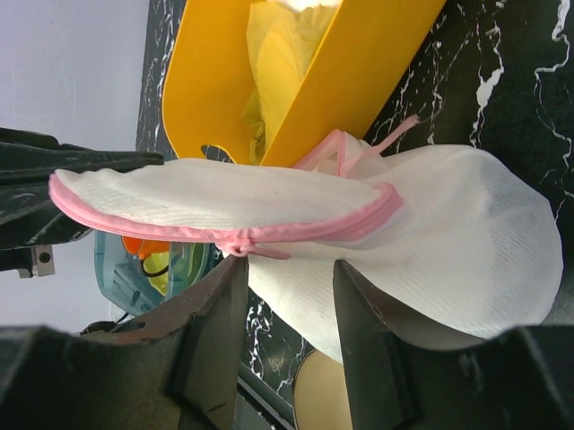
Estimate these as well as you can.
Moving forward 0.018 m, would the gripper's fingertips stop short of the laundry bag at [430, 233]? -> Yes.
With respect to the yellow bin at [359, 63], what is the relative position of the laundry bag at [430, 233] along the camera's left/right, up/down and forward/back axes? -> Right 0.024 m, down 0.119 m, back 0.067 m.
